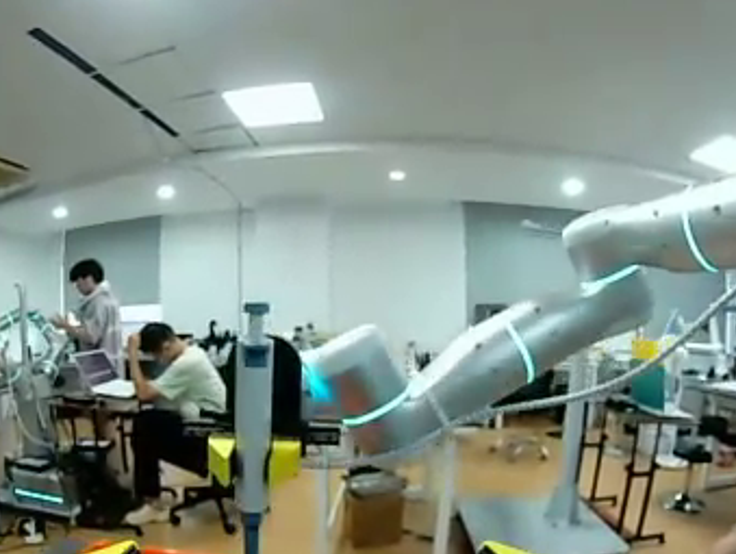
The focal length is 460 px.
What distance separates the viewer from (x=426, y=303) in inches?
208.11

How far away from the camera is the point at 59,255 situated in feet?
18.444

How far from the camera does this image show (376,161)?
405.3 cm

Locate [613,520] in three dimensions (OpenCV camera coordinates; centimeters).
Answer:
(144.1, 125.1, 206.6)

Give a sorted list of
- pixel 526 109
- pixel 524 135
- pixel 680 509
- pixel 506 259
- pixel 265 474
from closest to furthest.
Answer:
pixel 265 474 → pixel 680 509 → pixel 526 109 → pixel 524 135 → pixel 506 259

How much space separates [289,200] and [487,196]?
88.16 inches

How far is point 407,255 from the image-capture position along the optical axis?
533.9 cm

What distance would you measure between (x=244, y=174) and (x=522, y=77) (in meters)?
2.690

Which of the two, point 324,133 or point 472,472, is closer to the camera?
point 472,472

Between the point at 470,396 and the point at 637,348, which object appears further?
the point at 637,348

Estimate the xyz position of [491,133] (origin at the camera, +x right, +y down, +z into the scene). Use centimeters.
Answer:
(102.2, -120.5, 358.9)

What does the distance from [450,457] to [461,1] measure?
207.0 cm

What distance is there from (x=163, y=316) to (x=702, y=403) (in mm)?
6023

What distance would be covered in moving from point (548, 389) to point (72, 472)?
355.3 centimetres

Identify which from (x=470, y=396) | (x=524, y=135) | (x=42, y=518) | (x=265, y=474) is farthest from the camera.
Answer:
(x=524, y=135)

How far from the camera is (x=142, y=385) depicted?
6.916 feet

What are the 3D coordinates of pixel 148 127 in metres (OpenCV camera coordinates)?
(-1.577, -1.212, 3.086)

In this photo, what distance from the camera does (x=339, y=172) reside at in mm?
4359

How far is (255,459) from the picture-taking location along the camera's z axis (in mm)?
282

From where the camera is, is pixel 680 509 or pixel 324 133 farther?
pixel 324 133

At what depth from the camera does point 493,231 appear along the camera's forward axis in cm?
540.4

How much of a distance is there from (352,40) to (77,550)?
253.4cm

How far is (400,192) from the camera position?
16.748ft
